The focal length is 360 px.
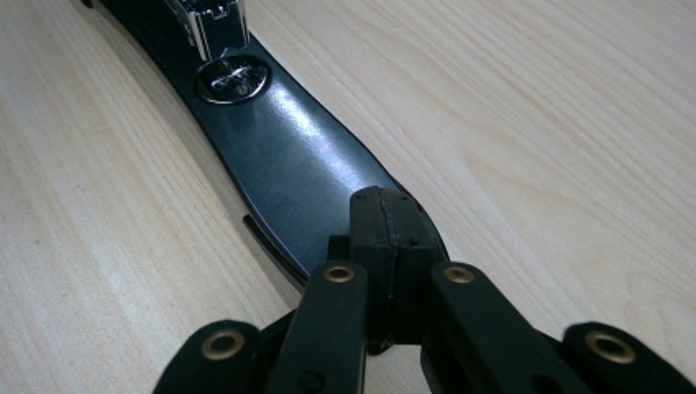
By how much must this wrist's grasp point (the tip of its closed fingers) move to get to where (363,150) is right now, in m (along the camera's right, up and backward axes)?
(-0.003, 0.023, -0.015)

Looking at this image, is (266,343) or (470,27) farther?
(470,27)

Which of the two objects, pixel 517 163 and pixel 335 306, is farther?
pixel 517 163

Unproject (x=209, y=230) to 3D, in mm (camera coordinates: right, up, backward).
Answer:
(-48, -12, -123)

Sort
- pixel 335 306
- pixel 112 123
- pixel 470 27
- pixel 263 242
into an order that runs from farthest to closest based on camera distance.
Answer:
pixel 470 27, pixel 112 123, pixel 263 242, pixel 335 306

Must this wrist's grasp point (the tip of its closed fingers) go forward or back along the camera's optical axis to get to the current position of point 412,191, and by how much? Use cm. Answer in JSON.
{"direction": "forward", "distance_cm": 2.7}

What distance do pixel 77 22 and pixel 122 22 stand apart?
0.029 metres

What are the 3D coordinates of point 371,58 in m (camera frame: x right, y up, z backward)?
(0.011, 0.065, -0.168)

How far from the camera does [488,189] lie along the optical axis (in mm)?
144

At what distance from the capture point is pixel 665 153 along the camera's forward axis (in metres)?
0.164

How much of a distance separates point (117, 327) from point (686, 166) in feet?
0.780

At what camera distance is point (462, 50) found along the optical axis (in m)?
0.178

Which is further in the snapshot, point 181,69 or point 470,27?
point 470,27

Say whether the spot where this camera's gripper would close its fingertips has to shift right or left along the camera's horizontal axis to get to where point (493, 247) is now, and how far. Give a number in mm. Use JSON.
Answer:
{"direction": "right", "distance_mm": 46}

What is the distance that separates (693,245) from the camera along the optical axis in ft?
0.473

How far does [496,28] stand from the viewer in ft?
0.618

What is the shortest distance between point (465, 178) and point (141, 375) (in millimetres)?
130

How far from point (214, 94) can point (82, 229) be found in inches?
2.51

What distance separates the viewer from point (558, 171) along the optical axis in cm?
15.2

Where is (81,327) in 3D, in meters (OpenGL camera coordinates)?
(-0.080, -0.039, -0.106)

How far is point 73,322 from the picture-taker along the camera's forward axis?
4.20 inches

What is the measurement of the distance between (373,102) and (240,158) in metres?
0.066

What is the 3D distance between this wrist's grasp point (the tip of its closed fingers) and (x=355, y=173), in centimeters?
1.9

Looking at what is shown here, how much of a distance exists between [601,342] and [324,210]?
7.8 cm

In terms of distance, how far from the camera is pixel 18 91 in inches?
5.47

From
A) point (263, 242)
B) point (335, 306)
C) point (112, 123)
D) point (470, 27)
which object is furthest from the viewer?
point (470, 27)

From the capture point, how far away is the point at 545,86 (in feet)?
0.571
